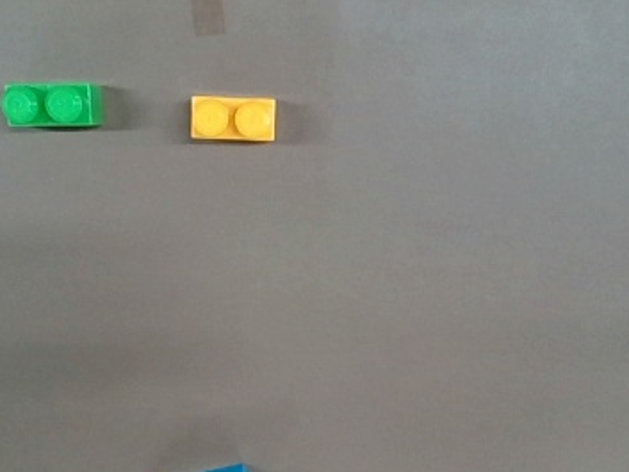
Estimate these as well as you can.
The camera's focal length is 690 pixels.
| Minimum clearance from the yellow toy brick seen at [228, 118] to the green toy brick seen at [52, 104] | 0.071 m |
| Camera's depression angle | 80° |
